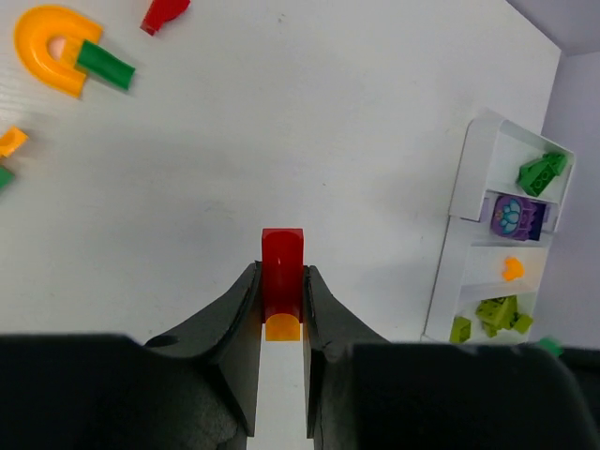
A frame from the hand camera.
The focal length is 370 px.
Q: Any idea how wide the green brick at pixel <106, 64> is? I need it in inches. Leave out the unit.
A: 0.6
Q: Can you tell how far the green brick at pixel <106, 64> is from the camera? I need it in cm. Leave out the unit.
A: 22.4
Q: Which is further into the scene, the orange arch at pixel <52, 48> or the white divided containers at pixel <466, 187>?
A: white divided containers
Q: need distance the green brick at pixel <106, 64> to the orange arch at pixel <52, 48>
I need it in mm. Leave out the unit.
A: 33
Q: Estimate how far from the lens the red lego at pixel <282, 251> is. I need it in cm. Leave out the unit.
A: 13.3
